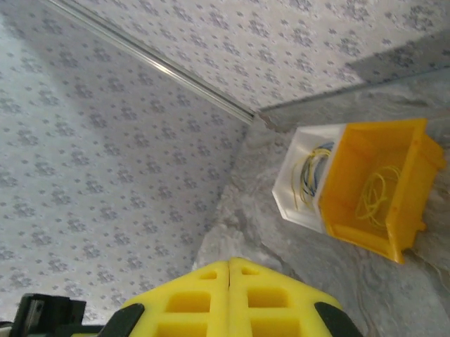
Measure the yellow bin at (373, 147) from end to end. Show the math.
True size ≈ 18.3 cm
Endpoints: (360, 245), (405, 120)
Size in the image = √((405 - 360)² + (245 - 120)²) = 133 px
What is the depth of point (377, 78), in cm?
53.7
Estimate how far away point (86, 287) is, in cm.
77.5
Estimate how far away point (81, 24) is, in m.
0.738
